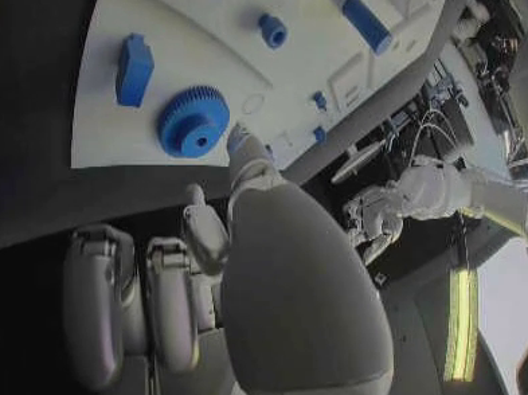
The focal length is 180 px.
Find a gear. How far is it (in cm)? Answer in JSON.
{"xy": [192, 121], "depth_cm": 12.0}
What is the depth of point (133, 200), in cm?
19.7
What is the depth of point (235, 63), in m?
0.11
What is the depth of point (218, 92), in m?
0.13
